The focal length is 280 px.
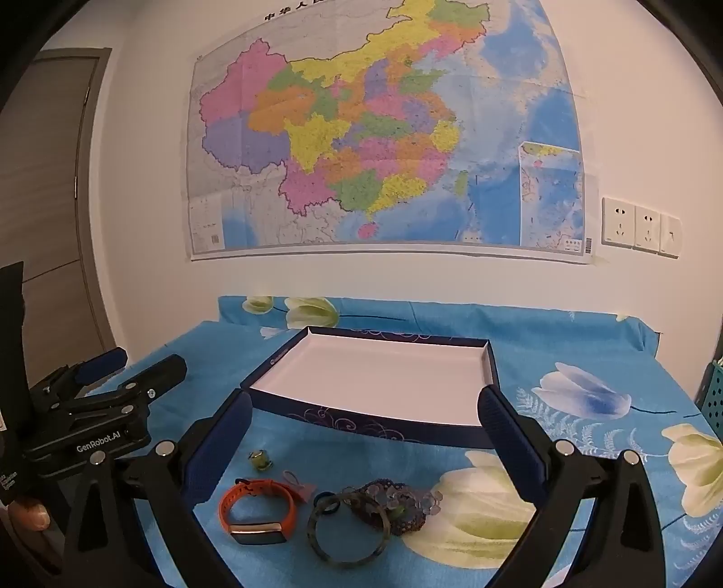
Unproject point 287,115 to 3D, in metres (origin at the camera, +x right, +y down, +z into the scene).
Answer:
(-0.154, -0.401, 0.446)

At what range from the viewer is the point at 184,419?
0.277 meters

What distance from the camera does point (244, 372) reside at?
38.2cm

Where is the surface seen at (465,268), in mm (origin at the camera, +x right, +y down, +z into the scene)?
(181, -78, 465)

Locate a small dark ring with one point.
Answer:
(326,503)

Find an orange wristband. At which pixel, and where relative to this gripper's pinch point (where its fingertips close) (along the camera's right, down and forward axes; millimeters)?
(258, 509), offset (-91, 131, 51)

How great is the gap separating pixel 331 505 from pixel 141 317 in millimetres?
1085

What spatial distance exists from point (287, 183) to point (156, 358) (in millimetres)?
428

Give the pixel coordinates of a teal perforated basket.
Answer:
[712, 389]

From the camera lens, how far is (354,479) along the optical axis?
21.7 centimetres

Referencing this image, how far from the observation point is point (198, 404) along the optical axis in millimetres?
310

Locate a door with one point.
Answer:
(41, 204)

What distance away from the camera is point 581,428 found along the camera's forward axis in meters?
0.222

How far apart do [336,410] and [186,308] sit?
0.687 meters

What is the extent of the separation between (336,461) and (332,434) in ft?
0.125

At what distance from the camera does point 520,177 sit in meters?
0.377

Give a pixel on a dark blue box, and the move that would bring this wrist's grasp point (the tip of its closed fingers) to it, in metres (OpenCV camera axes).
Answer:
(357, 419), offset (-0.007, 0.068, 0.130)

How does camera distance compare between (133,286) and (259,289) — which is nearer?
(259,289)

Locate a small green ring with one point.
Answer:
(261, 460)

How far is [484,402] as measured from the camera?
97 mm

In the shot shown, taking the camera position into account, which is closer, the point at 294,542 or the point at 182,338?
the point at 294,542

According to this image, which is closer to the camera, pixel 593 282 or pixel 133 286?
pixel 593 282

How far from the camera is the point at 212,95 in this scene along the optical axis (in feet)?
1.520
